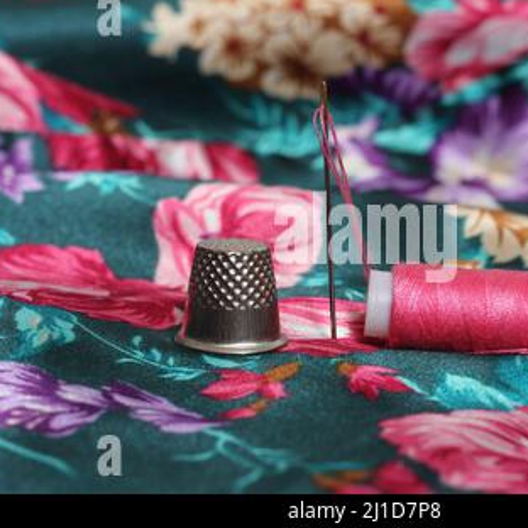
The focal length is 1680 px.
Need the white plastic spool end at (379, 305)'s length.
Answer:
about 1.2 cm
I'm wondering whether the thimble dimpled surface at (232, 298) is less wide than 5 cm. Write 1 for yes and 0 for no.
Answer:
1
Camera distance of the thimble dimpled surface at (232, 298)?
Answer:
about 30.5 cm
